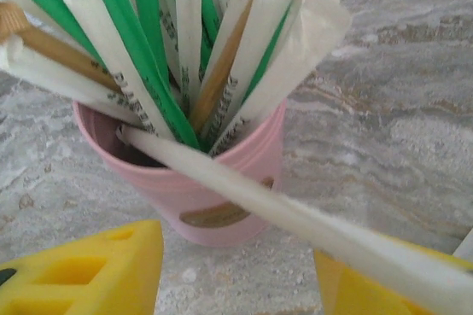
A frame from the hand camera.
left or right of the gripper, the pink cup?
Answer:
left
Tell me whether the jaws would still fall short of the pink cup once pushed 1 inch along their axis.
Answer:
yes
